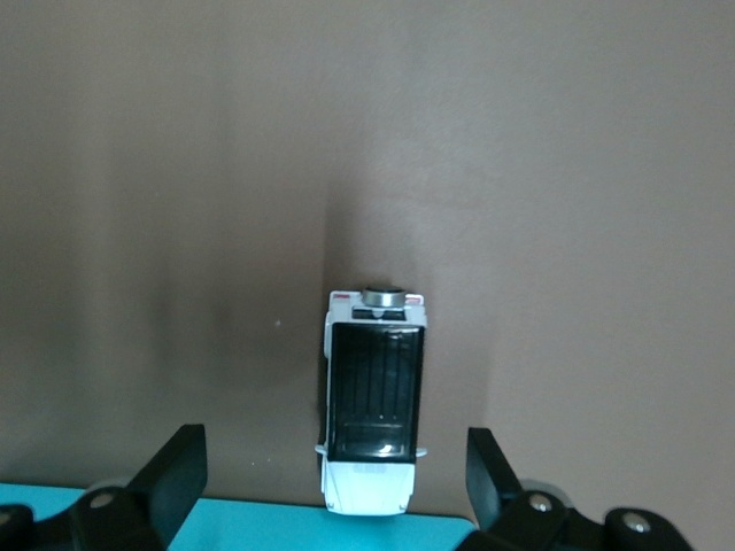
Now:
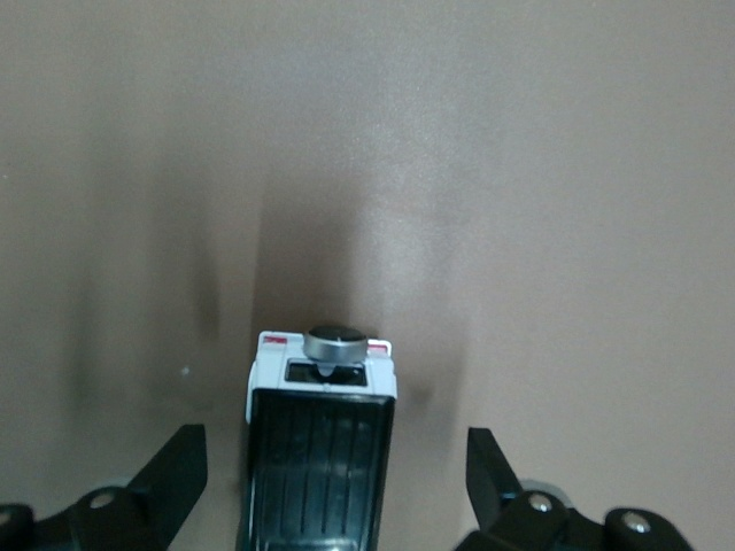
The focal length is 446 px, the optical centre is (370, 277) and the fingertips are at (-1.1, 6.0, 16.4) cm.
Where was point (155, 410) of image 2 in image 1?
[258, 349]
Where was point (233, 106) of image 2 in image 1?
[303, 134]
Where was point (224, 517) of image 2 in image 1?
[308, 428]
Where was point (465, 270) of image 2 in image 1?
[477, 242]
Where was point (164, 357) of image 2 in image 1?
[263, 314]
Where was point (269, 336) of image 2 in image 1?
[337, 294]
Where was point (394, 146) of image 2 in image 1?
[419, 154]
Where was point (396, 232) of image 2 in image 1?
[423, 216]
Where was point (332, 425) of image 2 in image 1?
[384, 345]
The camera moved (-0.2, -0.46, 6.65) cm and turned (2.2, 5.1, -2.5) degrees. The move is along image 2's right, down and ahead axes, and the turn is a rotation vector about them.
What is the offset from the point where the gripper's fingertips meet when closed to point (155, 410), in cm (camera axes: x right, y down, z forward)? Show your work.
In image 1: (258, 349)
Lens distortion: small
Without the rotation = (258, 349) rotated by (-2.2, -5.1, 2.5) degrees = (210, 363)
Parallax in x = 210 - 155 = 55 px
Pixels from centre = 210 - 370 = -160 px
Depth = (focal length · move right - pixels from centre · move ahead) / parallax = (446 · (-0.2) - (-160) · 6.65) / 55 = (-89.2 - (-1064)) / 55 = 974.8 / 55 = 17.7 cm
Right of the camera = (x - centre x) · depth / focal length = (155 - 370) · 17.7 / 446 = -8.5 cm
Down from the camera = (y - centre y) · depth / focal length = (410 - 277) · 17.7 / 446 = 5.3 cm
From the fingertips = (right, down, depth) - fingertips = (-8.5, 5.3, 17.7) - (-1.1, 6.0, 16.4) = (-7.4, -0.7, 1.3) cm
Between the fingers? no
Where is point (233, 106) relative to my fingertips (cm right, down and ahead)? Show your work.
In image 1: (303, 134)
Lens distortion: small
Without the rotation = (303, 134) rotated by (-2.2, -5.1, 2.5) degrees = (269, 147)
Parallax in y = 147 - 106 = 41 px
Pixels from centre = 147 - 277 = -130 px
Depth = (focal length · move down - pixels from centre · move ahead) / parallax = (446 · (-0.46) - (-130) · 6.65) / 41 = (-205.16 - (-864.5)) / 41 = 659.34 / 41 = 16.1 cm
Right of the camera = (x - centre x) · depth / focal length = (233 - 370) · 16.1 / 446 = -4.9 cm
Down from the camera = (y - centre y) · depth / focal length = (106 - 277) · 16.1 / 446 = -6.2 cm
From the fingertips = (right, down, depth) - fingertips = (-4.9, -6.2, 16.1) - (-1.1, 6.0, 16.4) = (-3.8, -12.2, -0.3) cm
Between the fingers? no
